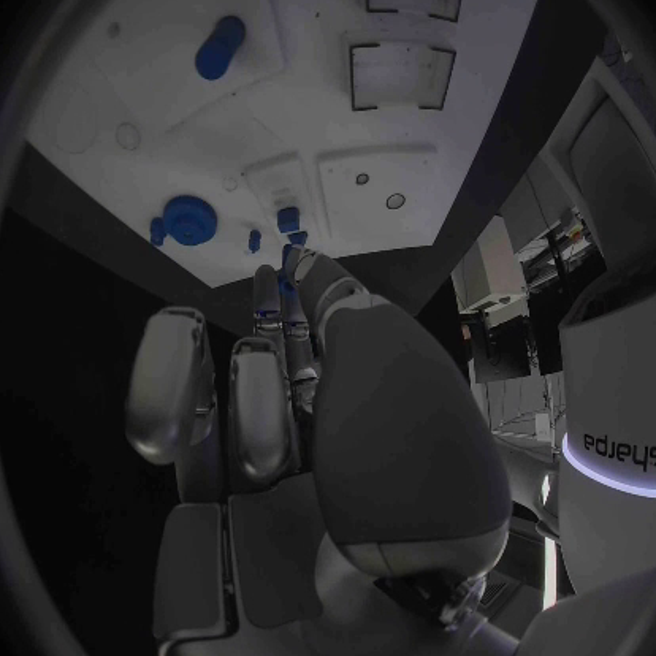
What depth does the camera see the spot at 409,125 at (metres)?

Close to 0.144 metres.

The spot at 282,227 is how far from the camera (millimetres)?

Looks like 215 millimetres.

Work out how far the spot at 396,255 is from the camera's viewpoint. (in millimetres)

The depth is 343 millimetres.

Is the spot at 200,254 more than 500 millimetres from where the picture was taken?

no

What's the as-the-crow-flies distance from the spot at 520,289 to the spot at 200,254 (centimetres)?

Estimated: 197.9 centimetres.

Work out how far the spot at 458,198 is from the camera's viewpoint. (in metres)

I'd estimate 0.223 metres.

